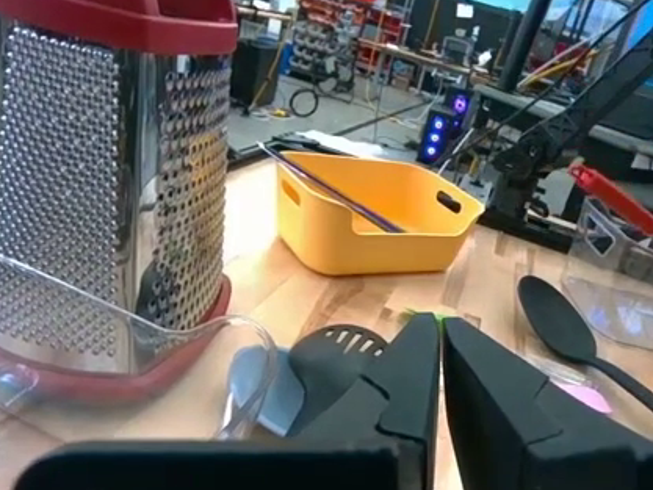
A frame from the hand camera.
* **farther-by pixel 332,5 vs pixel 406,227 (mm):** 3214
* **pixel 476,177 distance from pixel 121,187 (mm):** 646
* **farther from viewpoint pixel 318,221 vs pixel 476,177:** pixel 476,177
